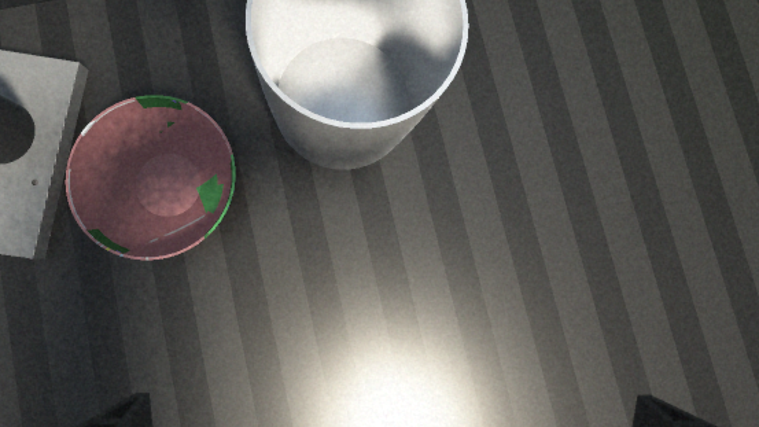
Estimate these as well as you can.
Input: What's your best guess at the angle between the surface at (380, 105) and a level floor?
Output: 0°
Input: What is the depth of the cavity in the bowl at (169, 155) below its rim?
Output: 4.0cm
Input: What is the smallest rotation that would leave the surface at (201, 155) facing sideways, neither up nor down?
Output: 48°
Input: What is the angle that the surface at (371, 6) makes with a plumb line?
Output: 2°
